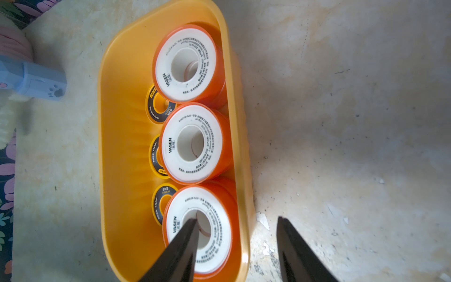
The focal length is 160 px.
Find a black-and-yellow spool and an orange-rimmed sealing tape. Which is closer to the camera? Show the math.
Black-and-yellow spool: pixel (157, 167), depth: about 19.7 cm
Orange-rimmed sealing tape: pixel (188, 72), depth: about 16.5 cm
Depths: 16.5 < 19.7
Closer: orange-rimmed sealing tape
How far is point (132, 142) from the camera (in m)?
0.19
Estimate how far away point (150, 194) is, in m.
0.21
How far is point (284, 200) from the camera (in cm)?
16.3
